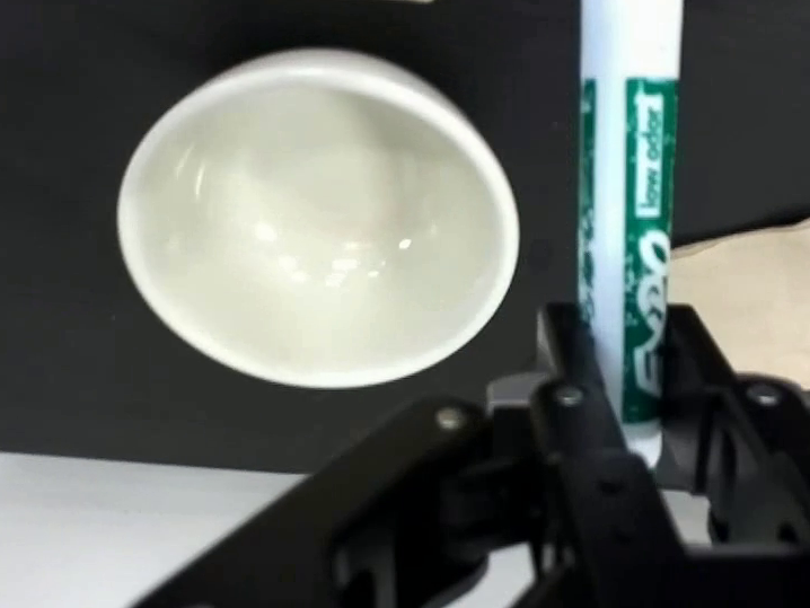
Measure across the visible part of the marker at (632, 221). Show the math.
Physical size ≈ 1.7 cm
Opposite edges: (578, 221), (670, 222)
Size in pixels = √((670 − 578)² + (222 − 221)²) = 92 px
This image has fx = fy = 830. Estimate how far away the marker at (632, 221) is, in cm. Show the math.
Distance = focal length × physical size ÷ size in pixels = 830 × 1.7 ÷ 92 = 15.3 cm
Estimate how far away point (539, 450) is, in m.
0.117
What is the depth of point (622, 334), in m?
0.154
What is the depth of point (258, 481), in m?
0.514
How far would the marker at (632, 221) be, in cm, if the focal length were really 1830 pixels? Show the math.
Distance = focal length × physical size ÷ size in pixels = 1830 × 1.7 ÷ 92 = 33.8 cm
